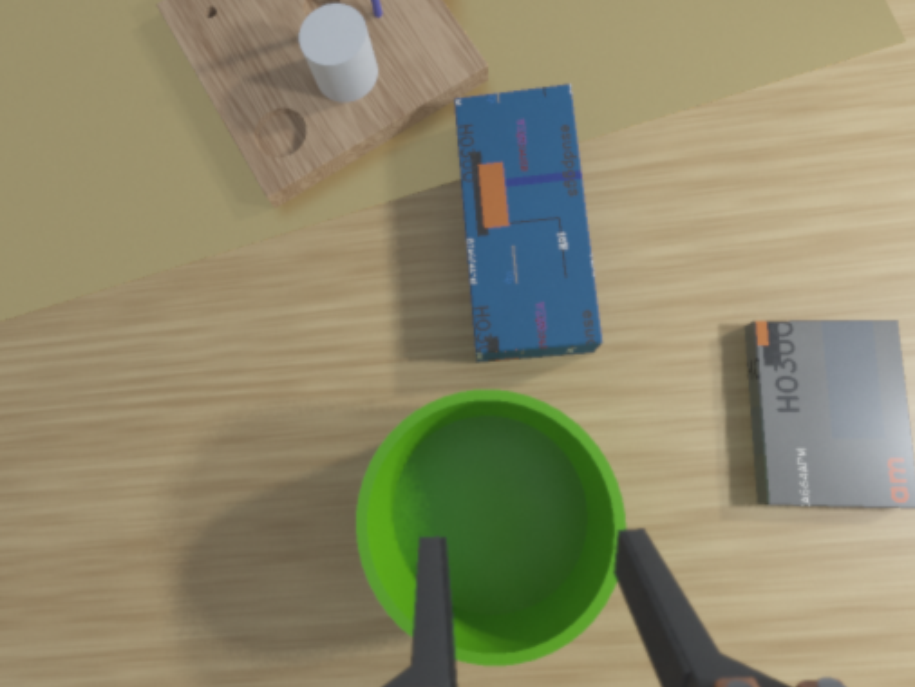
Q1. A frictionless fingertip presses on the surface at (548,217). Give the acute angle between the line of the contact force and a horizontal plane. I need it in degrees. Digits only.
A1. 90

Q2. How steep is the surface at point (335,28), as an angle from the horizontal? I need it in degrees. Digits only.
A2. 0

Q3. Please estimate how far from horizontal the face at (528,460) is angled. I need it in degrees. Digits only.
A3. 0

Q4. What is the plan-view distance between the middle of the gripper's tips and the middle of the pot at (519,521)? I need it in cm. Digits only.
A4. 1

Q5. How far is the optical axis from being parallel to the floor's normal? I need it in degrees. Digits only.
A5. 12

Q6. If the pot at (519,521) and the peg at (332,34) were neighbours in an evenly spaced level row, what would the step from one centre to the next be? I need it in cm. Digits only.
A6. 24

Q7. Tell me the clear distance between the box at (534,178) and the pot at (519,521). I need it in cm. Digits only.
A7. 2

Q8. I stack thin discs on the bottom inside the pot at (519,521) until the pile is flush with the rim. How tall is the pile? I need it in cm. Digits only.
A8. 6

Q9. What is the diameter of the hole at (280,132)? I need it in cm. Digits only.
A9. 3

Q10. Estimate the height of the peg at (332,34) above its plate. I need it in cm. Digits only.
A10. 3

